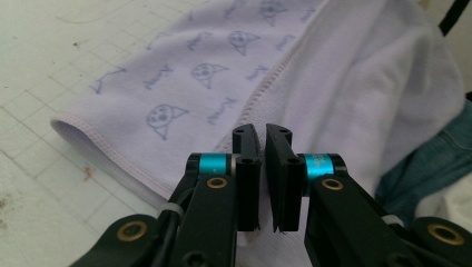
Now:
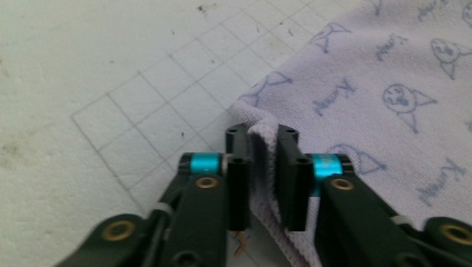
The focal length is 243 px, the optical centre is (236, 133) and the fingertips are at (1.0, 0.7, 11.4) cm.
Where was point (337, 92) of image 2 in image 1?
[161, 74]
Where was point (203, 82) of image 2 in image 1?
[73, 89]
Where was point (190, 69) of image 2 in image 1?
[64, 82]
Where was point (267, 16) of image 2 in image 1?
[124, 41]
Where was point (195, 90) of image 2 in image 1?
[66, 94]
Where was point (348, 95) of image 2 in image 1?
[168, 74]
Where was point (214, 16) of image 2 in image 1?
[85, 47]
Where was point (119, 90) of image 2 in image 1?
[11, 103]
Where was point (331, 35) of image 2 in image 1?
[156, 39]
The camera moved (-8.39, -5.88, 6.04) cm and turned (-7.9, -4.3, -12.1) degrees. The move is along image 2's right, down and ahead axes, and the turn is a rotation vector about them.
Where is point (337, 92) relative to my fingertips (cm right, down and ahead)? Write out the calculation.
Same point in image 1: (161, 74)
Lens distortion: small
Without the rotation = (161, 74) rotated by (7.9, 4.3, 12.1) degrees = (195, 26)
Parallax in x = 195 - 337 = -142 px
Pixels from centre = 195 - 236 = -41 px
Depth = (focal length * move right - pixels from centre * move ahead) / parallax = (243 * (-8.39) - (-41) * 6.04) / (-142) = (-2038.77 - (-247.64)) / (-142) = -1791.13 / (-142) = 12.6 cm
Right of the camera = (x - centre x) * depth / focal length = (337 - 236) * 12.6 / 243 = 5.2 cm
Down from the camera = (y - centre y) * depth / focal length = (92 - 133) * 12.6 / 243 = -2.1 cm
Offset = (right, down, depth) - fingertips = (5.2, -2.1, 12.6) - (1.0, 0.7, 11.4) = (4.2, -2.8, 1.2) cm
Between the fingers? no
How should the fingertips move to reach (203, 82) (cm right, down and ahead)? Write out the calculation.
Same point in image 1: (73, 89)
Lens distortion: small
Without the rotation = (73, 89) rotated by (7.9, 4.3, 12.1) degrees = (108, 25)
Parallax in x = 108 - 203 = -95 px
Pixels from centre = 108 - 236 = -128 px
Depth = (focal length * move right - pixels from centre * move ahead) / parallax = (243 * (-8.39) - (-128) * 6.04) / (-95) = (-2038.77 - (-773.12)) / (-95) = -1265.65 / (-95) = 13.3 cm
Right of the camera = (x - centre x) * depth / focal length = (203 - 236) * 13.3 / 243 = -1.8 cm
Down from the camera = (y - centre y) * depth / focal length = (82 - 133) * 13.3 / 243 = -2.8 cm
Offset = (right, down, depth) - fingertips = (-1.8, -2.8, 13.3) - (1.0, 0.7, 11.4) = (-2.8, -3.5, 1.9) cm
Between the fingers? no
